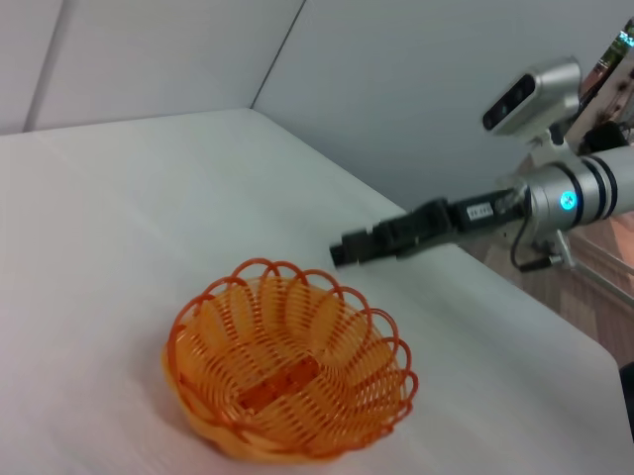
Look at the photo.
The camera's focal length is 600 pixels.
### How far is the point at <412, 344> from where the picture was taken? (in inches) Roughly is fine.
About 21 in.

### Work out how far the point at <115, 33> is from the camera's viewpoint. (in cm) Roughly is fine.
About 54 cm.

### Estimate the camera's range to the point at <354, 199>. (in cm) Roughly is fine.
About 77 cm.

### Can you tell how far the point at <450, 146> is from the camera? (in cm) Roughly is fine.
About 84 cm.

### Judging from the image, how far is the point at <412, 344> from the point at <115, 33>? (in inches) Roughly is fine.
About 15 in.

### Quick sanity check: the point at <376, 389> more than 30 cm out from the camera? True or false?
True.

